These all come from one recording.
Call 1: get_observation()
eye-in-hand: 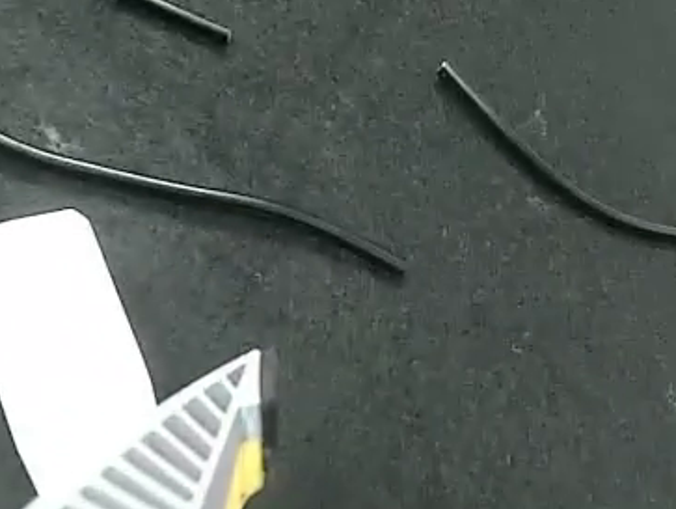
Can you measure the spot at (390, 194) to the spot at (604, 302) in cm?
6.7
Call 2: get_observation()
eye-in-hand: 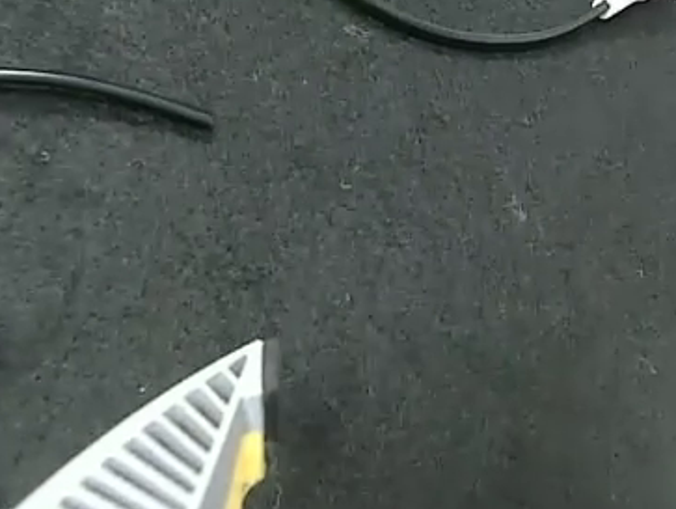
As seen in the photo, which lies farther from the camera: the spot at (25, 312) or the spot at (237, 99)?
spot at (237, 99)
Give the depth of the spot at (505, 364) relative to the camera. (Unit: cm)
20.0
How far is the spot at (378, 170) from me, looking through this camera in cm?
20.7
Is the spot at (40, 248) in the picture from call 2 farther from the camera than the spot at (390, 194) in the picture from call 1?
No
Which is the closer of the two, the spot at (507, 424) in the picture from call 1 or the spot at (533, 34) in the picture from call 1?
spot at (507, 424) in the picture from call 1
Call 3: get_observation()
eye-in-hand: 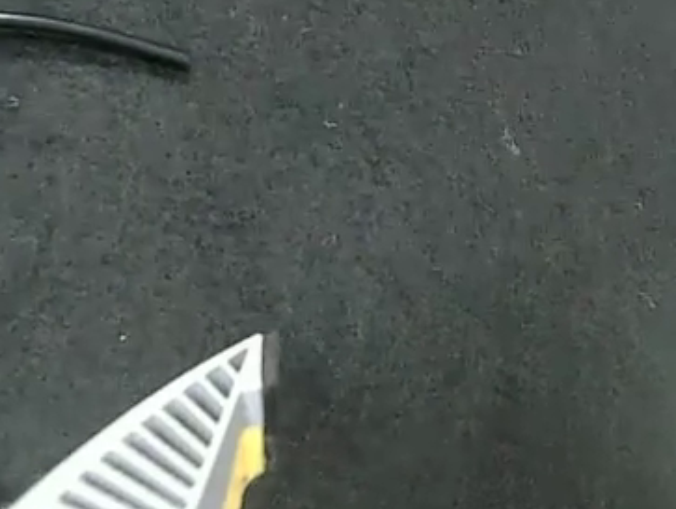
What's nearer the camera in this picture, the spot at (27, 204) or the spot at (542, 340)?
spot at (27, 204)
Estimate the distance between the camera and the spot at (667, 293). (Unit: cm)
22.0
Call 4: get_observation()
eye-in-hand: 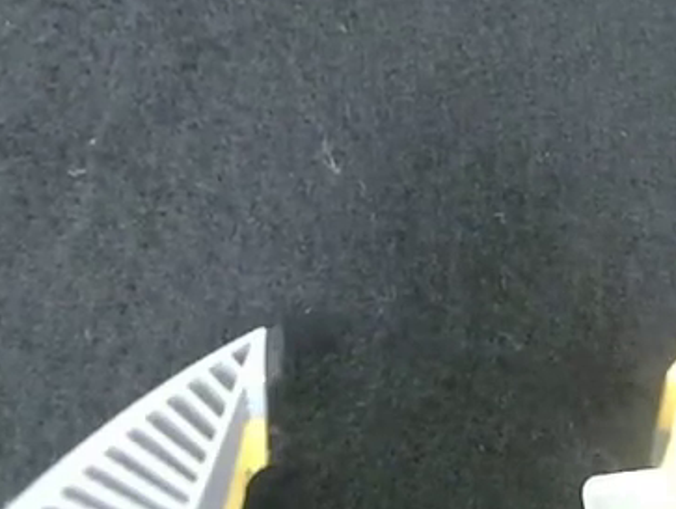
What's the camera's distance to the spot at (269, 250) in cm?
16.6
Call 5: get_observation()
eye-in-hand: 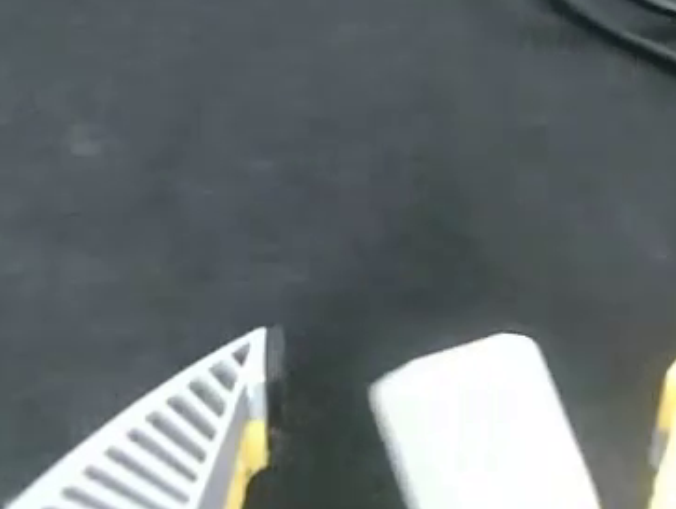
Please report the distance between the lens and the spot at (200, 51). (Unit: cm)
20.4
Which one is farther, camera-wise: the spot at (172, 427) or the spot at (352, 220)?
spot at (352, 220)
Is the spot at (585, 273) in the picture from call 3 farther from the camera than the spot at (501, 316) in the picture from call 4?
Yes
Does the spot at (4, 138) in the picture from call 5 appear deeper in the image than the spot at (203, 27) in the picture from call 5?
No
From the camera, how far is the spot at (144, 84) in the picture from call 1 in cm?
20.1
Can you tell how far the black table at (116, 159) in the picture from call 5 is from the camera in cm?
18.6
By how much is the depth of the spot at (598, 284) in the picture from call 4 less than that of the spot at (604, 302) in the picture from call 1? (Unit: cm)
3.7
